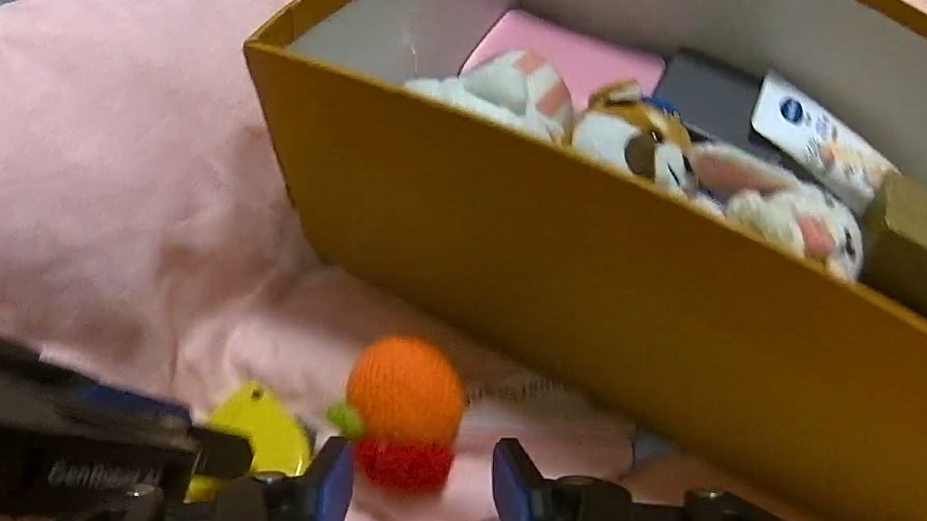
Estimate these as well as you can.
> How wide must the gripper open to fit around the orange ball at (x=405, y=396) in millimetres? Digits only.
40
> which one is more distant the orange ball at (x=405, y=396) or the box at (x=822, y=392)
orange ball
